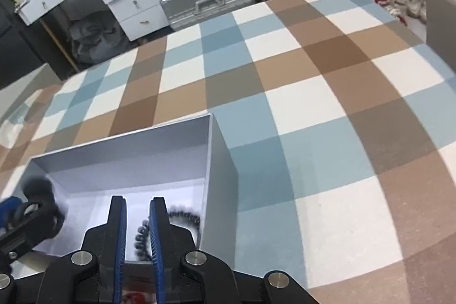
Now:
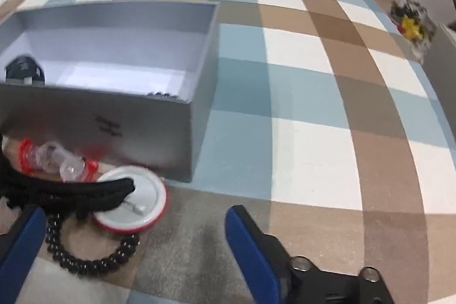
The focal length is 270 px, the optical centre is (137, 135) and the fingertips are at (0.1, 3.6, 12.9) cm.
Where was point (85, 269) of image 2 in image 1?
out of view
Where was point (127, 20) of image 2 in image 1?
[132, 149]
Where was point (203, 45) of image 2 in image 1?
[206, 155]
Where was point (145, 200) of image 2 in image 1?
out of view
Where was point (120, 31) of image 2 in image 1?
[130, 161]
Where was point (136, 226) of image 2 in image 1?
out of view
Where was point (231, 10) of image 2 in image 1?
[229, 83]
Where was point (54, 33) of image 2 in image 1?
[74, 170]
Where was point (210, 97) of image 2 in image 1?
[233, 199]
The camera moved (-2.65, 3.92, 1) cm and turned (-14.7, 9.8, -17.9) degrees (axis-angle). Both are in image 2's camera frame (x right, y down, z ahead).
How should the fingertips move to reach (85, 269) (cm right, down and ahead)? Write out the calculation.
In image 1: out of view, so can't triangulate
Depth ≈ 12.2 cm
Right of the camera ≈ -2.6 cm
Down from the camera ≈ 6.7 cm
From the fingertips = (right, down, depth) - fingertips = (-2.6, 6.7, 12.2) - (0.1, 3.6, 12.9) = (-2.7, 3.1, -0.7) cm
Between the fingers? no
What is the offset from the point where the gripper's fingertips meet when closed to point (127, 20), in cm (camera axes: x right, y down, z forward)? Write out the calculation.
In image 1: (132, 149)
Lens distortion: too large to triangulate
Depth ≈ 18.8 cm
Right of the camera ≈ -0.8 cm
Down from the camera ≈ -8.5 cm
From the fingertips = (right, down, depth) - fingertips = (-0.8, -8.5, 18.8) - (0.1, 3.6, 12.9) = (-0.9, -12.1, 5.9) cm
Between the fingers? no
